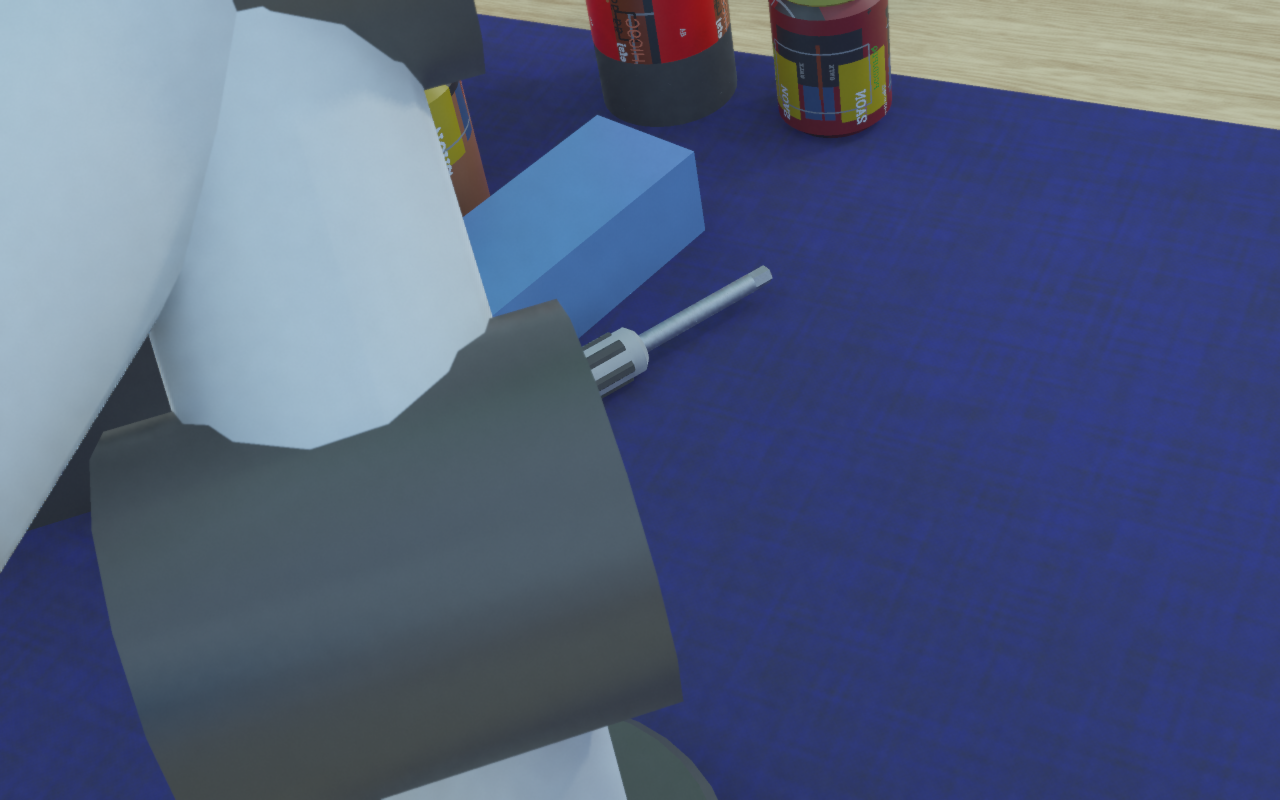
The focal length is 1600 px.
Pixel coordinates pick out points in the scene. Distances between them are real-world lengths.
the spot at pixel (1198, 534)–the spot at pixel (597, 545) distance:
346 mm
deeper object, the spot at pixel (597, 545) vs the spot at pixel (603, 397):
the spot at pixel (603, 397)
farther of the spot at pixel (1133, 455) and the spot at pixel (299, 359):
the spot at pixel (1133, 455)
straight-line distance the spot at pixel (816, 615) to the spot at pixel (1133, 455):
152 mm
